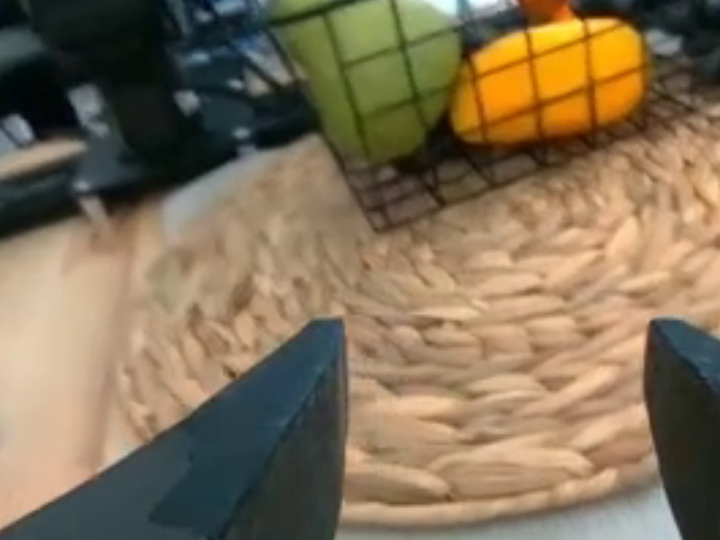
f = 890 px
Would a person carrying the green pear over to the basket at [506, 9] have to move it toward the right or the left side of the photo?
right

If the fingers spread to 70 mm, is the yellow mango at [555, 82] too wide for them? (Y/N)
N

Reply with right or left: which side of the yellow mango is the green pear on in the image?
left

